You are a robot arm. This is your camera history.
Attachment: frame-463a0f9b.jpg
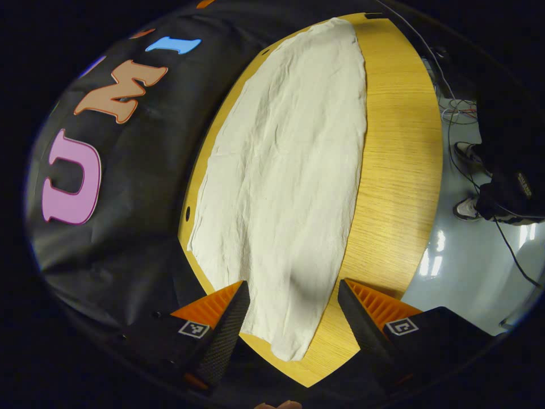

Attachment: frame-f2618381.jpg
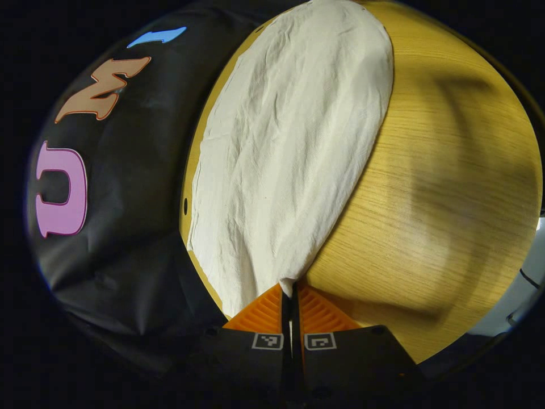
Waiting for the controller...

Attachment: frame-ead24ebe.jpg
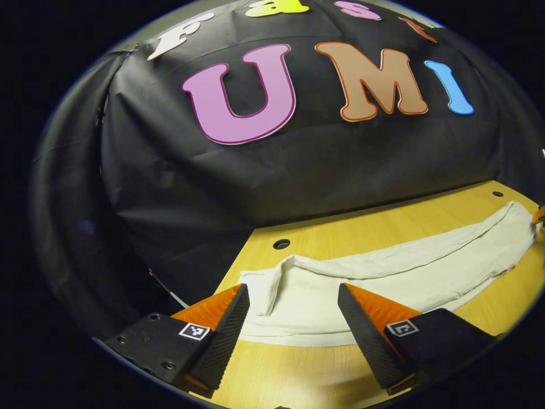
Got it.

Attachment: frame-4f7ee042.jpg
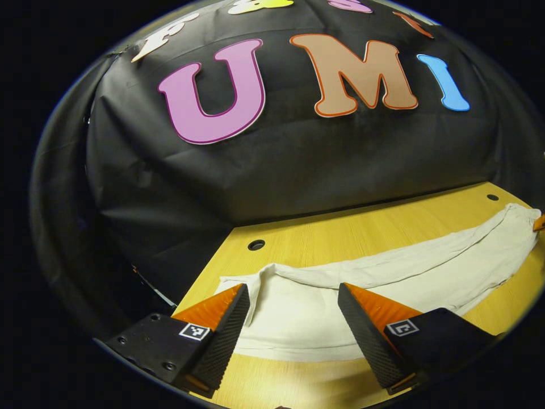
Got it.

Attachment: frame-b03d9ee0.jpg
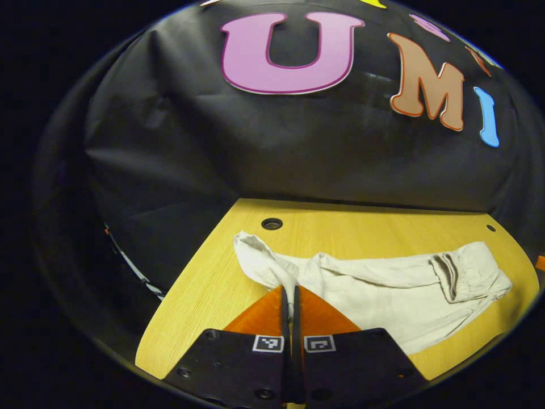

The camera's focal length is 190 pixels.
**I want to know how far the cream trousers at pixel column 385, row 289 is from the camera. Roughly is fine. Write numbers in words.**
twenty-one centimetres

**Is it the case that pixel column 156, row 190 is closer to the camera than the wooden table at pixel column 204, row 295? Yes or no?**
no

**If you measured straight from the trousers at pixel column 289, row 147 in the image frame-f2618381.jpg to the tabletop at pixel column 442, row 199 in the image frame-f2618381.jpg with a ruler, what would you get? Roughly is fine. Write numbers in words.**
eleven centimetres

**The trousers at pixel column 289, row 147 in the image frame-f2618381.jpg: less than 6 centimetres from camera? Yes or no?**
no

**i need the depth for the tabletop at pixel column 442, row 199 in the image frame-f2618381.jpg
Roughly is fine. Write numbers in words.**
five centimetres

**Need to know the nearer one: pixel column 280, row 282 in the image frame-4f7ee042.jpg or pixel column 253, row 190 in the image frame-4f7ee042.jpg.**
pixel column 280, row 282 in the image frame-4f7ee042.jpg

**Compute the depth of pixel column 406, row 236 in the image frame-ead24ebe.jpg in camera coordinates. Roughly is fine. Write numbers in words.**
thirty-four centimetres

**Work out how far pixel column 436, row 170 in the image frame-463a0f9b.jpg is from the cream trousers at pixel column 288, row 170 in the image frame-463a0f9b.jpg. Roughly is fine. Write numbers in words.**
fourteen centimetres

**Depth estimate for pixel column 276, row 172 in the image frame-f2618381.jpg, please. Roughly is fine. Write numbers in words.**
fourteen centimetres

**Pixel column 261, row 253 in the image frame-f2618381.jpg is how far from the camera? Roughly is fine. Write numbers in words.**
fifteen centimetres

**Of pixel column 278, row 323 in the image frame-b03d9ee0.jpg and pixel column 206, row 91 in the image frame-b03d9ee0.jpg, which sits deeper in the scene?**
pixel column 206, row 91 in the image frame-b03d9ee0.jpg

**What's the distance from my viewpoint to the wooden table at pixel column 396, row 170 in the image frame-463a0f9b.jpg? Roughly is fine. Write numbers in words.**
eleven centimetres

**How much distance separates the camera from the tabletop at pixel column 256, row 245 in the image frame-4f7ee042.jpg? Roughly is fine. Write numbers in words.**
fifty-one centimetres

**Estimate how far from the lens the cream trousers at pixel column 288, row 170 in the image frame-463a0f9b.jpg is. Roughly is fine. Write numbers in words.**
nineteen centimetres

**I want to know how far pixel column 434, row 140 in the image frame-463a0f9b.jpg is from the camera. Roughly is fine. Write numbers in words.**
eight centimetres

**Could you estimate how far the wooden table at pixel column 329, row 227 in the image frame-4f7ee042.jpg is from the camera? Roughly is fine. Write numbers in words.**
forty-eight centimetres

